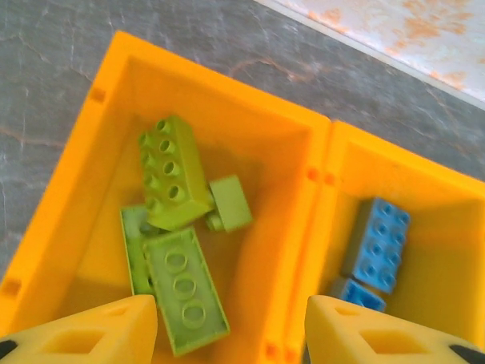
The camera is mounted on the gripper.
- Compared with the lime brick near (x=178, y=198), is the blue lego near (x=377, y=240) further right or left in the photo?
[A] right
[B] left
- [A]
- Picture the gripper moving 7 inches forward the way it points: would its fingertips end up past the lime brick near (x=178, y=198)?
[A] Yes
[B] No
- [A]
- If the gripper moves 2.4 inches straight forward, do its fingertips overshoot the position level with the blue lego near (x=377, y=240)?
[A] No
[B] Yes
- [A]
